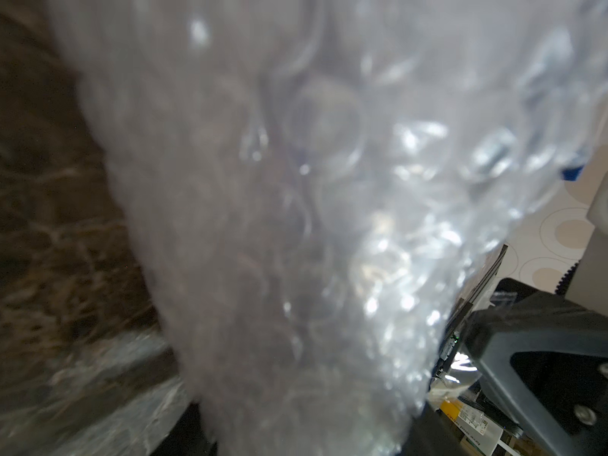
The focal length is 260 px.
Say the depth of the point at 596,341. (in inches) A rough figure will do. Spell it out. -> Four inches
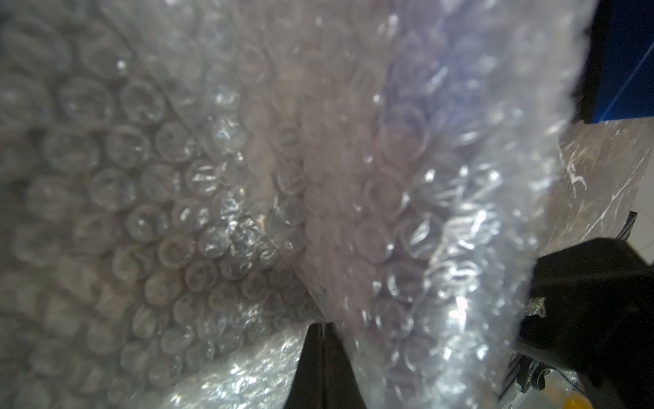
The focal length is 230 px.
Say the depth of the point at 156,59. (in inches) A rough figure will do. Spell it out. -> Two inches
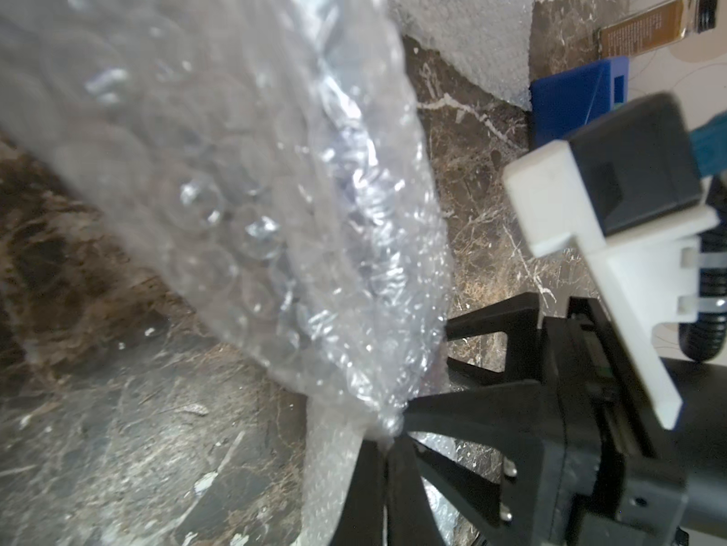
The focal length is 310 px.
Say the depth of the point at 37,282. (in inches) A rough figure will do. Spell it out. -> Four inches
